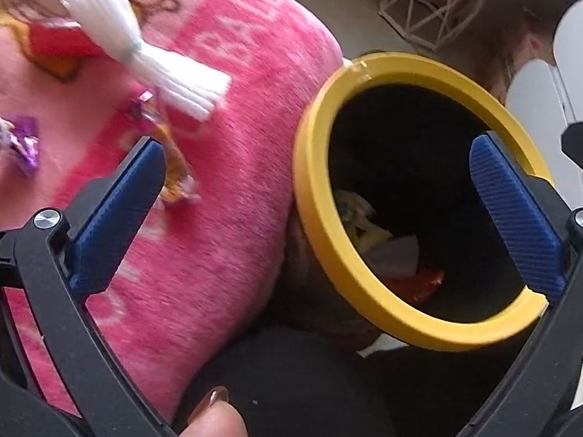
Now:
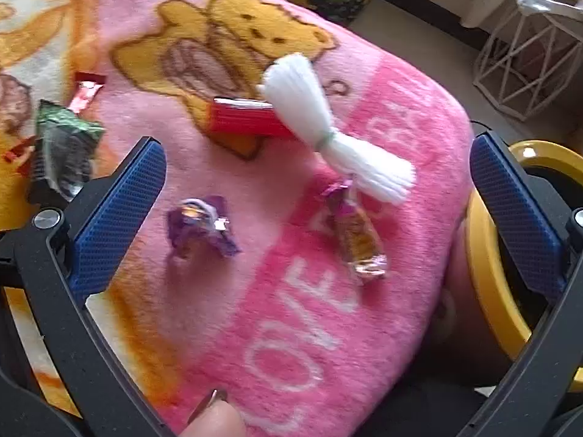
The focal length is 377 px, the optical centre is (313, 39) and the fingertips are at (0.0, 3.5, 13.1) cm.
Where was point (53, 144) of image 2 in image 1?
out of view
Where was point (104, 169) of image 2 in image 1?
out of view
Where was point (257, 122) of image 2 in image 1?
[68, 41]
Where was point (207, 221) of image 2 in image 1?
out of view
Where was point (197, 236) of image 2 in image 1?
out of view
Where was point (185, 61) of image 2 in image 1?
out of view
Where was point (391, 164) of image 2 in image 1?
[199, 75]
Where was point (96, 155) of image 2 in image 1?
out of view
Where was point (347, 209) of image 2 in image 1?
[147, 124]
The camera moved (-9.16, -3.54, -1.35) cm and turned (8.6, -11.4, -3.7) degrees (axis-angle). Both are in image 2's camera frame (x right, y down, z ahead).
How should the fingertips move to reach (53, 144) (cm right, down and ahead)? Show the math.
Match in image 1: out of view, so can't triangulate
Estimated depth ≈ 18.8 cm
Right of the camera ≈ -16.2 cm
Down from the camera ≈ 6.6 cm
From the fingertips = (right, down, depth) − fingertips = (-16.2, 6.6, 18.8) − (0.0, 3.5, 13.1) = (-16.2, 3.1, 5.7) cm
If I closed now, would that point be between the fingertips? no
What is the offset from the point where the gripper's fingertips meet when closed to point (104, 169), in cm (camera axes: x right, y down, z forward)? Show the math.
Match in image 1: out of view, so can't triangulate
Estimated depth ≈ 22.0 cm
Right of the camera ≈ -14.4 cm
Down from the camera ≈ 9.0 cm
From the fingertips = (right, down, depth) − fingertips = (-14.4, 9.0, 22.0) − (0.0, 3.5, 13.1) = (-14.4, 5.5, 8.9) cm
If I closed now, would that point be between the fingertips? no
